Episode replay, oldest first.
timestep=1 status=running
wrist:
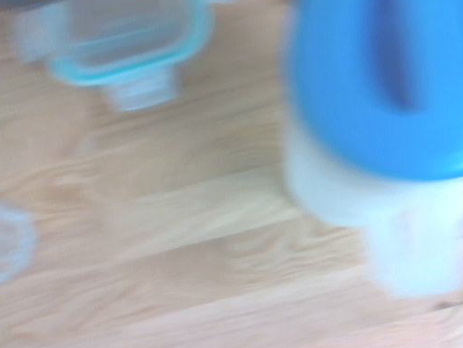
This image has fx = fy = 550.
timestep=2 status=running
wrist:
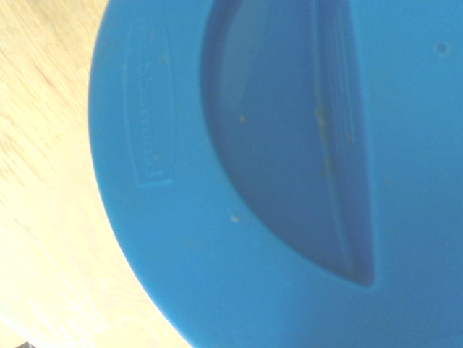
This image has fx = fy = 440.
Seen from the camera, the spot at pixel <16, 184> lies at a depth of 349 mm.
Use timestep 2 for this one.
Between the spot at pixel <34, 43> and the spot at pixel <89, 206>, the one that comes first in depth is the spot at pixel <34, 43>.
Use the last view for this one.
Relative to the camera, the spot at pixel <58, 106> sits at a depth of 314 mm.
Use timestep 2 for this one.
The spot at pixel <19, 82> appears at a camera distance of 297 mm.
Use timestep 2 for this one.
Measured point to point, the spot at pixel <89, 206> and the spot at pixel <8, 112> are 105 mm apart.
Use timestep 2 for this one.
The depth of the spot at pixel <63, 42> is 289 mm.
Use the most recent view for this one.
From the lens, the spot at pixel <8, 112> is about 309 mm away.
